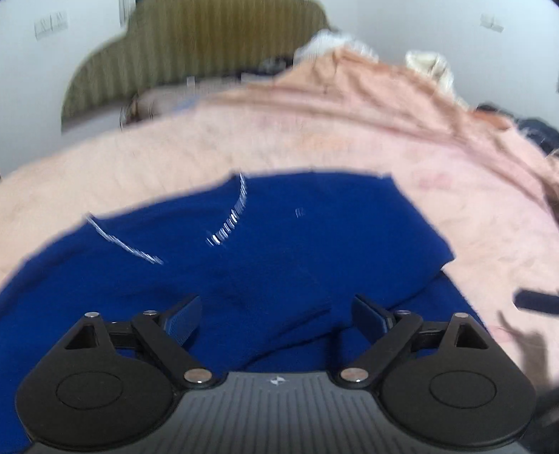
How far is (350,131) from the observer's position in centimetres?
45.2

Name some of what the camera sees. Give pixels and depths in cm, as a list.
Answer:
- pink bed sheet (475, 227): 24.9 cm
- deep blue knit garment (298, 246): 22.0 cm

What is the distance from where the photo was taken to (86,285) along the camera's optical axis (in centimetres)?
17.9

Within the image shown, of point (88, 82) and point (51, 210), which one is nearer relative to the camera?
point (51, 210)

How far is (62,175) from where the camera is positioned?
360 millimetres

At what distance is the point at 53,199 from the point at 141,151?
18.0cm

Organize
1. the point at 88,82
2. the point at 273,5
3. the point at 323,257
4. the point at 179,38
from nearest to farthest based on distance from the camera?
the point at 323,257 → the point at 88,82 → the point at 179,38 → the point at 273,5

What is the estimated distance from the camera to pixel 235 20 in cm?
117.4

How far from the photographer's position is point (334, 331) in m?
0.164

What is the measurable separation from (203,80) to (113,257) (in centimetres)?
139.1

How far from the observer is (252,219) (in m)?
0.253

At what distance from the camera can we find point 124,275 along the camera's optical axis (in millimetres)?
193

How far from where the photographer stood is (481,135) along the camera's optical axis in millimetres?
430

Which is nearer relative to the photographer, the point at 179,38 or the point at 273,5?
the point at 179,38

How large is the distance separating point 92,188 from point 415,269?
416mm

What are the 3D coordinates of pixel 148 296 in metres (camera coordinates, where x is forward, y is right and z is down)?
(0.177, -0.099, 0.052)

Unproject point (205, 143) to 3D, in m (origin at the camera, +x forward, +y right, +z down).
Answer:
(0.415, -0.122, -0.140)

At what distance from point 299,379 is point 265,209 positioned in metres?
0.213
